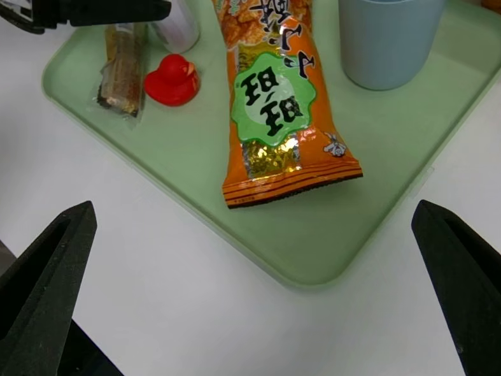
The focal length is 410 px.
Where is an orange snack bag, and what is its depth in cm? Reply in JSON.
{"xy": [288, 158], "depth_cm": 31.8}
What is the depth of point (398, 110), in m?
0.335
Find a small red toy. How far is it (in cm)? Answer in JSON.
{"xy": [172, 81], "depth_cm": 37.1}
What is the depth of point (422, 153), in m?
0.321
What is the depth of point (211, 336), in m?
0.330
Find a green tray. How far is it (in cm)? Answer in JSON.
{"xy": [303, 234], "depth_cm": 33.0}
